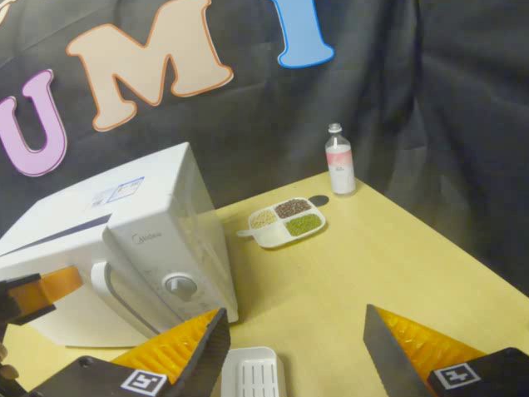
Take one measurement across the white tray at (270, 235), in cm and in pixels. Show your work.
True size ≈ 17.6 cm
Opposite edges: (244, 237), (318, 210)
Size in pixels = √((318 − 244)² + (237 − 210)²) = 79 px
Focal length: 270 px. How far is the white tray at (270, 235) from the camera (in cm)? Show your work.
Distance from the camera = focal length × true size ÷ size in pixels = 270 × 17.6 ÷ 79 = 60.2 cm
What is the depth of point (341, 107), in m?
0.674
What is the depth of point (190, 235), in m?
0.288
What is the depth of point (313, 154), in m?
0.723
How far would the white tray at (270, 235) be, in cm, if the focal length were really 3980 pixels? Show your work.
Distance from the camera = focal length × true size ÷ size in pixels = 3980 × 17.6 ÷ 79 = 886.7 cm
